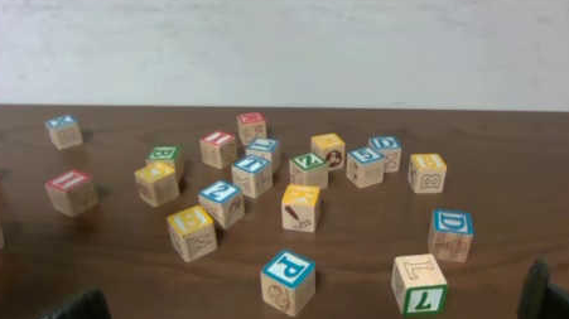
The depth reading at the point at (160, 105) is 0.651 m.
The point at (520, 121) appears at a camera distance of 0.572 m.
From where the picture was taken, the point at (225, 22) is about 0.581 m away.
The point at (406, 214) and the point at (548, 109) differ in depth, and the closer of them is the point at (406, 214).
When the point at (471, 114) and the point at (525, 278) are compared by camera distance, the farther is the point at (471, 114).
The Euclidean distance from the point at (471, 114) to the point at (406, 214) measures 0.287 m.
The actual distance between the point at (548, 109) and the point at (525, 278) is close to 0.394 m.
